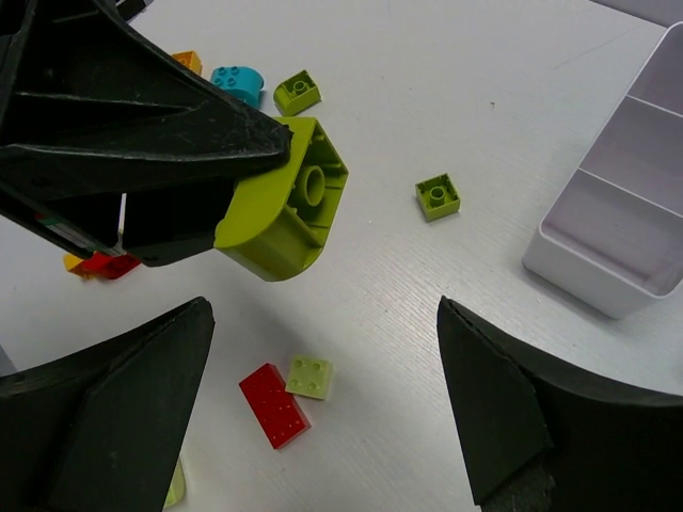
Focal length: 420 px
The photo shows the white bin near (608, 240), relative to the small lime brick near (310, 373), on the right.
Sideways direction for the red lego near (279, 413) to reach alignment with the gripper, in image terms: right.
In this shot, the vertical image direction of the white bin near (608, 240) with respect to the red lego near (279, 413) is up.
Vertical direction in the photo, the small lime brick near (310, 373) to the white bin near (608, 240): up.
